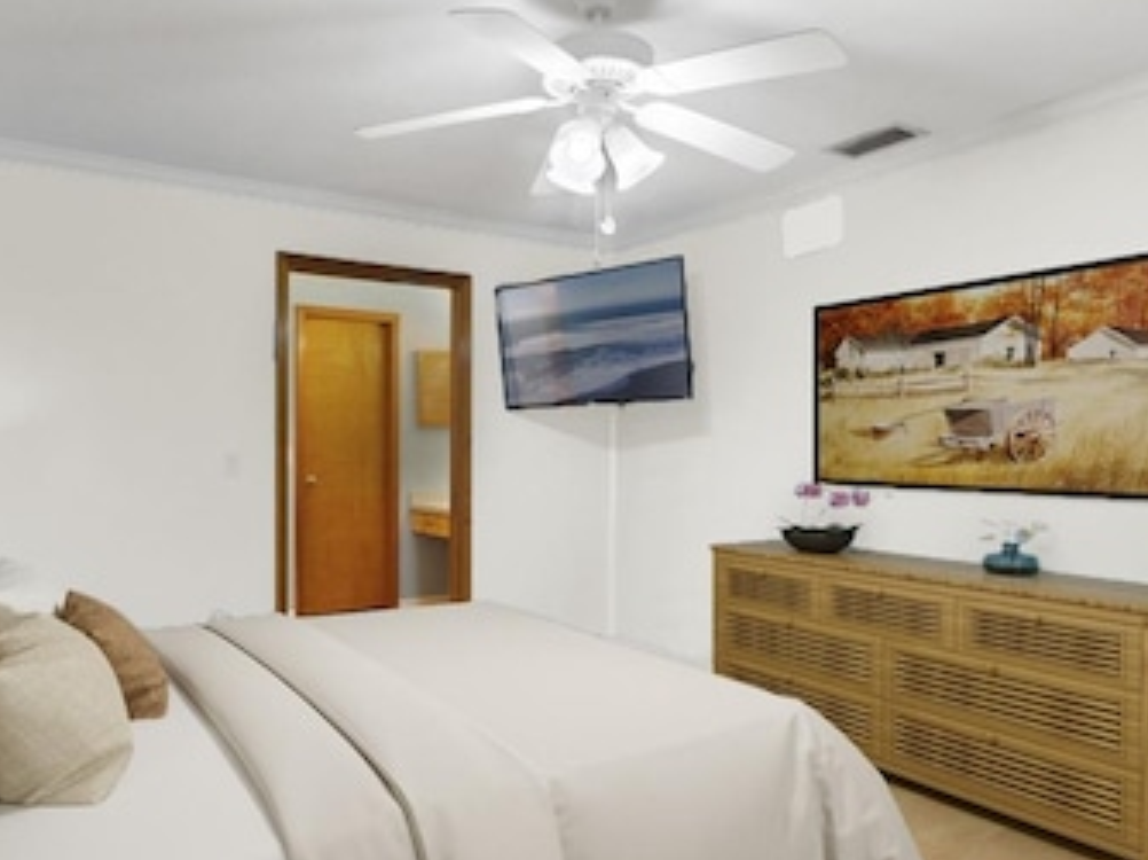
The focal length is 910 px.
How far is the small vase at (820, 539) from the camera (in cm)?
376.0
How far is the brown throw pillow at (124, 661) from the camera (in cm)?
213.6
